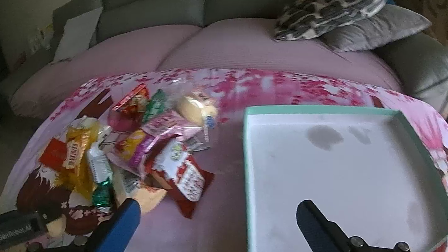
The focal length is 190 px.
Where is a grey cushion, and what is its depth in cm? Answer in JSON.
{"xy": [355, 35], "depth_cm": 37.2}
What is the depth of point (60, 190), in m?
0.230
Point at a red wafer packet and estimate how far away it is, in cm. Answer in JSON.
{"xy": [172, 165], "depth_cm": 18.1}
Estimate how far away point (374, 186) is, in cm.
17.8
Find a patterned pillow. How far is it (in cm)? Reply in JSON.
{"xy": [341, 0], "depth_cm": 31.0}
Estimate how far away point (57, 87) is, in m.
0.622
